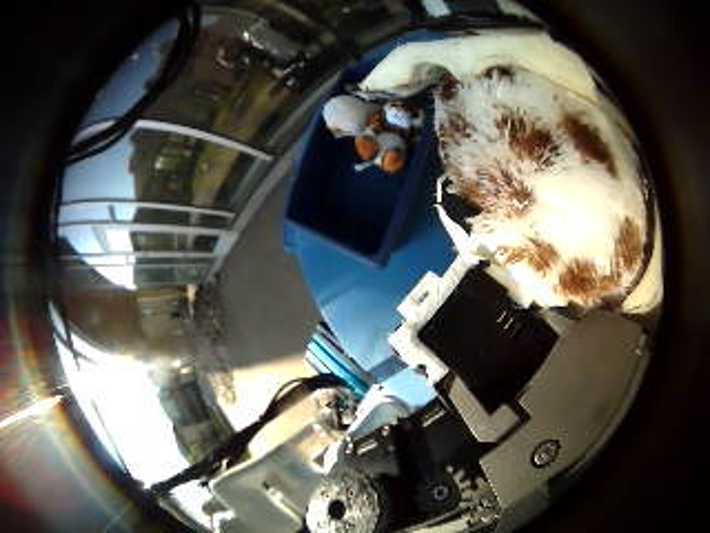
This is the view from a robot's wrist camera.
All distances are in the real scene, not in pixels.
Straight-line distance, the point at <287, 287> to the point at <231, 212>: 1.47 m.
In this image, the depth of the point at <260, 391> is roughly 2.32 m.
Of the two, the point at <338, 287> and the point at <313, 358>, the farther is the point at <313, 358>.
